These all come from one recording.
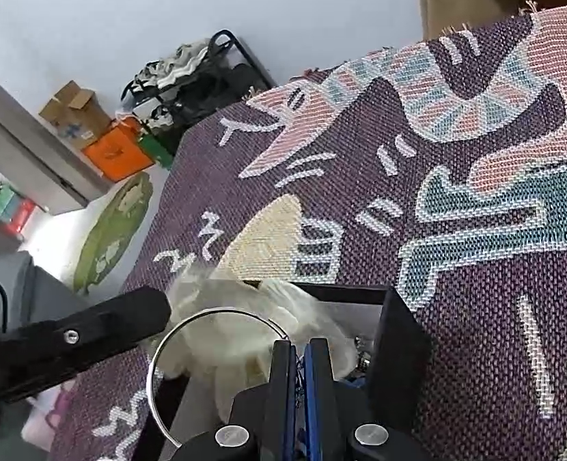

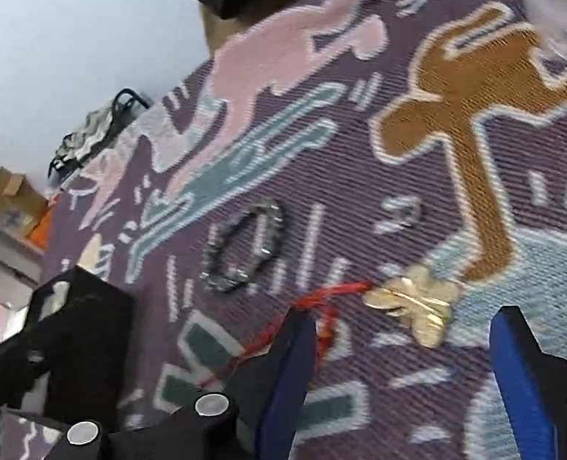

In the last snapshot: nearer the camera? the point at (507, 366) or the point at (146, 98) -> point at (507, 366)
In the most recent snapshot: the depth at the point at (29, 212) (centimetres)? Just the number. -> 237.1
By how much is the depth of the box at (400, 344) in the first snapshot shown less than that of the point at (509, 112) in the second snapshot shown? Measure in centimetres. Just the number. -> 5.0
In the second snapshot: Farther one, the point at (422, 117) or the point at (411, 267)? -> point at (422, 117)
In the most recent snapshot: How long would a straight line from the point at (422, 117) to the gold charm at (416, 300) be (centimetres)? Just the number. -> 11.2
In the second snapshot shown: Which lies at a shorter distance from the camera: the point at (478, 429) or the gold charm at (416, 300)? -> point at (478, 429)
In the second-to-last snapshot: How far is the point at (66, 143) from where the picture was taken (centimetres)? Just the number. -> 238.0
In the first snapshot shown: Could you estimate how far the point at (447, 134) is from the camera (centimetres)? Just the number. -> 26.3
